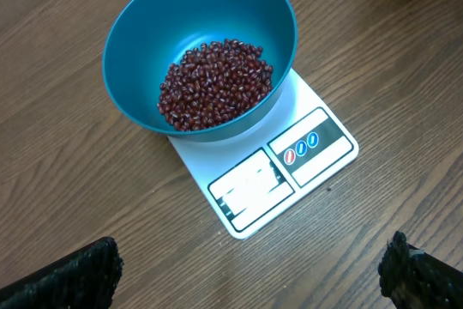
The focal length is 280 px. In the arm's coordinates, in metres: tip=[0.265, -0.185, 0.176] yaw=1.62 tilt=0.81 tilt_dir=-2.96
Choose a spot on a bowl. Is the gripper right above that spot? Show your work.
Bowl: at (135, 51)
Where the gripper would land: (280, 256)
Error right in the picture ≈ -0.131 m
Error up in the picture ≈ 0.184 m
Picture right, in the arm's axes = (cos(yaw), sin(yaw)) = (cos(1.62), sin(1.62)) = (-0.049, 0.999)
Picture up, in the arm's axes = (-sin(yaw), cos(yaw)) = (-0.999, -0.049)
Move = error right * picture right + error up * picture up = -0.131 * (-0.049, 0.999) + 0.184 * (-0.999, -0.049) = (-0.177, -0.140) m
Target = tip + move = (0.265, -0.185) + (-0.177, -0.140) = (0.088, -0.325) m
Length of the move = sqrt((-0.177)^2 + (-0.140)^2) = 0.226 m
Lined up (within 0.02 m)? 0.226 >= 0.02, so no
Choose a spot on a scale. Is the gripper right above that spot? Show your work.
Scale: at (264, 185)
Where the gripper would land: (280, 256)
Error right in the picture ≈ -0.013 m
Error up in the picture ≈ 0.064 m
Picture right, in the arm's axes = (cos(yaw), sin(yaw)) = (cos(1.62), sin(1.62)) = (-0.049, 0.999)
Picture up, in the arm's axes = (-sin(yaw), cos(yaw)) = (-0.999, -0.049)
Move = error right * picture right + error up * picture up = -0.013 * (-0.049, 0.999) + 0.064 * (-0.999, -0.049) = (-0.063, -0.016) m
Target = tip + move = (0.265, -0.185) + (-0.063, -0.016) = (0.202, -0.201) m
Length of the move = sqrt((-0.063)^2 + (-0.016)^2) = 0.065 m
Lined up (within 0.02 m)? 0.065 >= 0.02, so no
